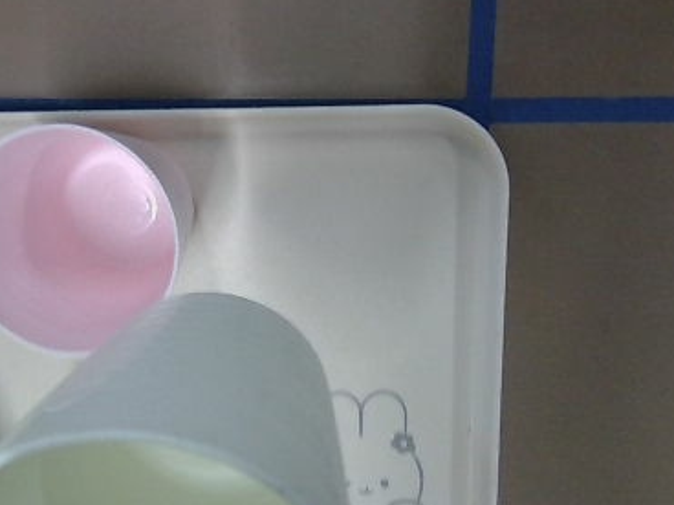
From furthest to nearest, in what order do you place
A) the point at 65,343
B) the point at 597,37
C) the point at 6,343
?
1. the point at 6,343
2. the point at 597,37
3. the point at 65,343

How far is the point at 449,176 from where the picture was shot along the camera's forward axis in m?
0.350

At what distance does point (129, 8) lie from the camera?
1.115 ft

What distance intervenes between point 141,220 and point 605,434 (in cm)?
22.0

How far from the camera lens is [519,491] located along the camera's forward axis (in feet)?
1.252

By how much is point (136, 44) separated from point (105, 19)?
1.6 cm

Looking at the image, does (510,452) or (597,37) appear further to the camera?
(510,452)

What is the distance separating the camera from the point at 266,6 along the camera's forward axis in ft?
1.111

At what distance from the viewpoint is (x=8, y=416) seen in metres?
0.374

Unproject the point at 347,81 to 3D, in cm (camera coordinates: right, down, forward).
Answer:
(0.4, -6.9, 34.4)

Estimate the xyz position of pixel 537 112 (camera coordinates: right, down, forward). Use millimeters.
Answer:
(80, -56, 346)

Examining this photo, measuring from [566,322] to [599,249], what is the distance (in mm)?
34

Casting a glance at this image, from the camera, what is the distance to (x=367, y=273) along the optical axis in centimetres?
36.0

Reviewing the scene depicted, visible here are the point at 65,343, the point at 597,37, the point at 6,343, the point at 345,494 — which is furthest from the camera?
the point at 6,343

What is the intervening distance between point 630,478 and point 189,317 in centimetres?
26.2

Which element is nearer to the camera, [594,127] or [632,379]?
[594,127]

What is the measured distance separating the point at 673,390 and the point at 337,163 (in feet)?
0.570

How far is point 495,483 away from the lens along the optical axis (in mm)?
376

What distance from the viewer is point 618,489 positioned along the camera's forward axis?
381 mm

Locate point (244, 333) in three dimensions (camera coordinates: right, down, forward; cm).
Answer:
(-2.1, 1.8, 18.8)

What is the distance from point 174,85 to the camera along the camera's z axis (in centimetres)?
34.7

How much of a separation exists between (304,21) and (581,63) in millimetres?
110

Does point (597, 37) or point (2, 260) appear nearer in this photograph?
point (2, 260)
